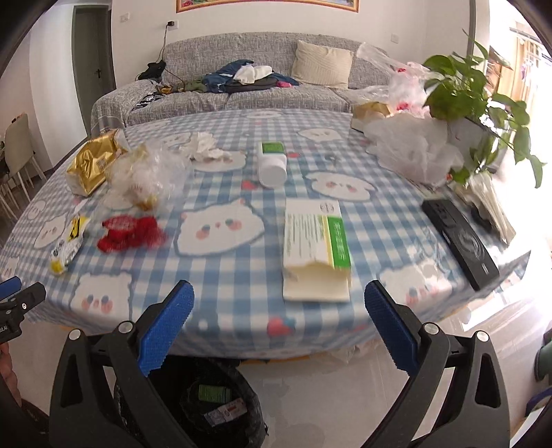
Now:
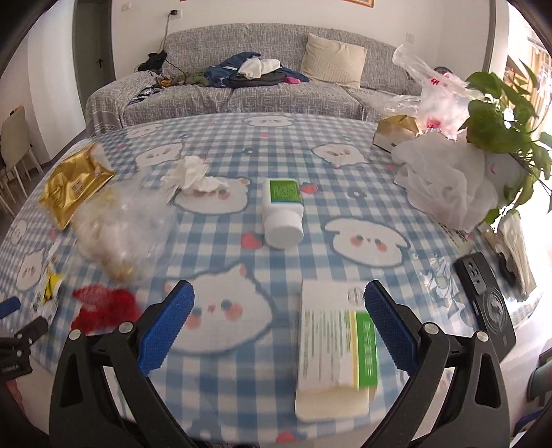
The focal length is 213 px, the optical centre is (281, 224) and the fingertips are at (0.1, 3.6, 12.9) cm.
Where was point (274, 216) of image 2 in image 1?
[265, 162]
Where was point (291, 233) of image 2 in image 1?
[277, 172]
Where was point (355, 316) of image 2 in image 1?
[327, 219]
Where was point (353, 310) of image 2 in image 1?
[325, 215]
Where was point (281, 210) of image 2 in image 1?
[270, 157]
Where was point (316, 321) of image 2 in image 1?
[296, 219]
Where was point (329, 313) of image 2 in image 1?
[306, 215]
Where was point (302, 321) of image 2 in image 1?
[285, 221]
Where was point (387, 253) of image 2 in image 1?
[357, 193]
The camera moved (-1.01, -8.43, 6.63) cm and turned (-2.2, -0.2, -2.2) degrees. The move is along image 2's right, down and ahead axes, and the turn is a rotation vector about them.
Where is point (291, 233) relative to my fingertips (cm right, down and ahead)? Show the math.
Same point in image 1: (277, 172)
Lens distortion: small
Without the rotation = (277, 172) rotated by (2.2, 0.2, 2.2) degrees = (280, 163)
Shift in y = 163 - 233 = -70 px
Pixels from centre = 163 - 224 = -61 px
Depth = (focal length * move down - pixels from centre * move ahead) / shift = (213 * (-8.43) - (-61) * 6.63) / (-70) = (-1795.59 - (-404.43)) / (-70) = -1391.16 / (-70) = 19.9 cm
Right of the camera = (x - centre x) * depth / focal length = (291 - 281) * 19.9 / 213 = 0.9 cm
Down from the camera = (y - centre y) * depth / focal length = (233 - 224) * 19.9 / 213 = 0.8 cm
Offset = (right, down, depth) - fingertips = (0.9, 0.8, 19.9) - (0.1, 3.6, 12.9) = (0.8, -2.8, 7.0) cm
Would the fingertips close on that exact spot? no
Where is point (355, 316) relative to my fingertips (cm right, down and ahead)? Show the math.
Same point in image 1: (327, 219)
Lens distortion: too large to triangulate
Depth ~ 14.9 cm
Right of the camera ~ 5.8 cm
Down from the camera ~ 7.2 cm
Offset = (right, down, depth) - fingertips = (5.8, 7.2, 14.9) - (0.1, 3.6, 12.9) = (5.7, 3.6, 2.0) cm
Would the fingertips close on that exact spot? no
